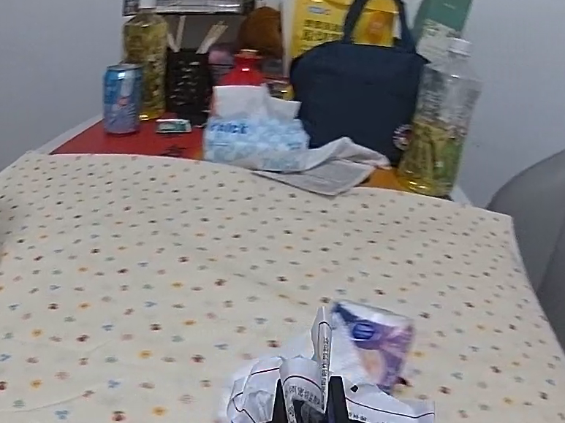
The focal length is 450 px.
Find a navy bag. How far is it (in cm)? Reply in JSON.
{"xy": [356, 92], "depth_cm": 63.9}
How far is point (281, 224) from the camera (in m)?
0.480
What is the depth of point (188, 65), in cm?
77.1
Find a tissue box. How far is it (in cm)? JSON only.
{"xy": [230, 142], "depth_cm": 56.1}
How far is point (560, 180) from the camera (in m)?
0.624
